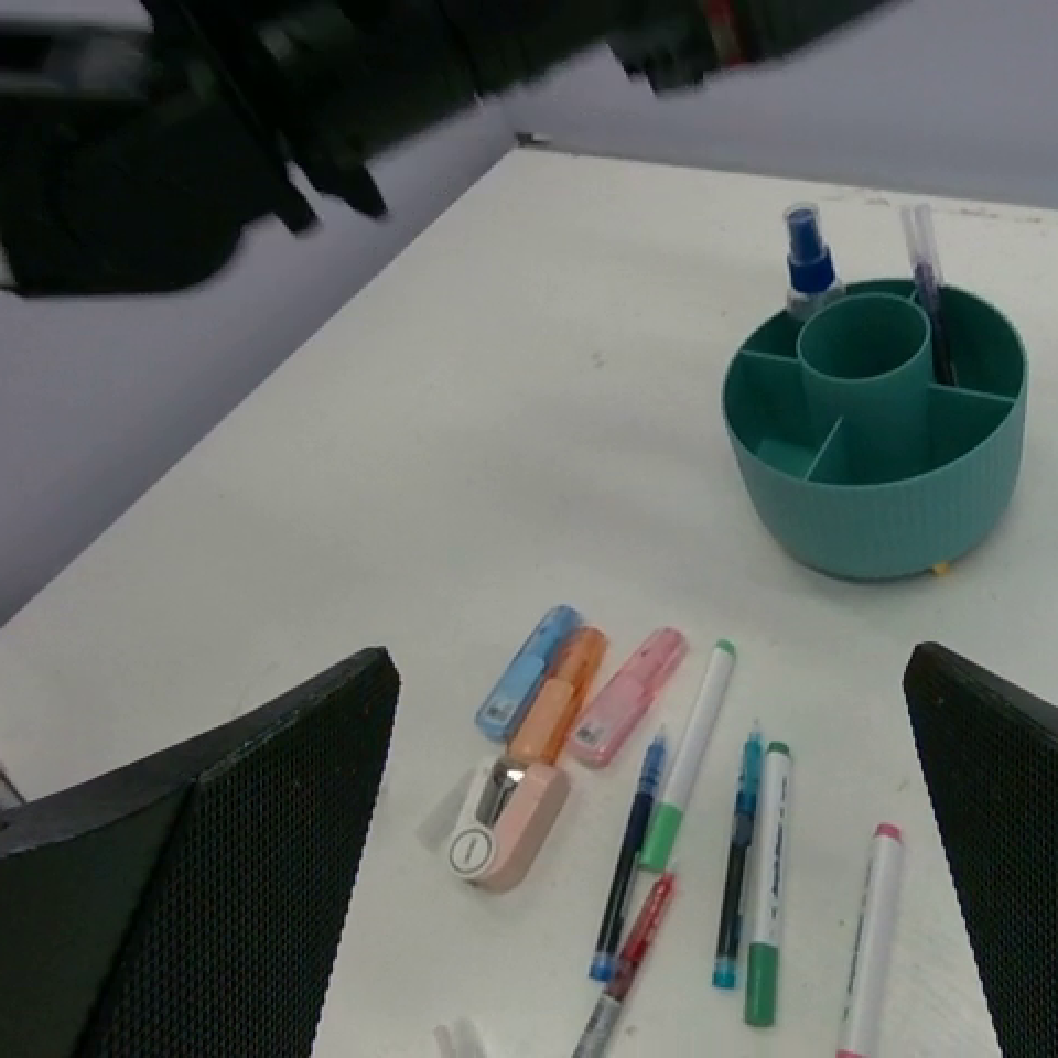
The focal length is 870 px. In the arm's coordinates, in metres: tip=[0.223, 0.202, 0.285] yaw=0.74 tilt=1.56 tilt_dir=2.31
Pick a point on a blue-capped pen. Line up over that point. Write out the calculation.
Blue-capped pen: at (812, 252)
Going straight down, the gripper lands at: (845, 993)
Gap right in the picture: about 0.042 m (measured in the arm's xy plane; from this camera angle, the point appears left of the landing spot)
Gap up in the picture: about 0.299 m
Picture right, in the arm's axes = (cos(yaw), sin(yaw)) = (cos(0.74), sin(0.74)) = (0.738, 0.674)
Picture up, in the arm's axes = (-sin(yaw), cos(yaw)) = (-0.674, 0.738)
Move = gap right * picture right + gap up * picture up = 0.042 * (0.738, 0.674) + 0.299 * (-0.674, 0.738) = (-0.171, 0.249) m
Goal = tip + move = (0.223, 0.202) + (-0.171, 0.249) = (0.052, 0.451) m
Length of the move = sqrt((-0.171)^2 + 0.249^2) = 0.302 m
Lined up before moving (within 0.02 m)? 0.302 >= 0.02, so no
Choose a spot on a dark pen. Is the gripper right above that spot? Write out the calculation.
Dark pen: at (924, 283)
Going straight down, the gripper lands at: (845, 993)
Gap right in the picture: about 0.096 m
Gap up in the picture: about 0.310 m
Picture right, in the arm's axes = (cos(yaw), sin(yaw)) = (cos(0.74), sin(0.74)) = (0.738, 0.674)
Picture up, in the arm's axes = (-sin(yaw), cos(yaw)) = (-0.674, 0.738)
Move = gap right * picture right + gap up * picture up = 0.096 * (0.738, 0.674) + 0.310 * (-0.674, 0.738) = (-0.138, 0.293) m
Goal = tip + move = (0.223, 0.202) + (-0.138, 0.293) = (0.085, 0.495) m
Length of the move = sqrt((-0.138)^2 + 0.293^2) = 0.324 m
Lined up (within 0.02 m)? 0.324 >= 0.02, so no
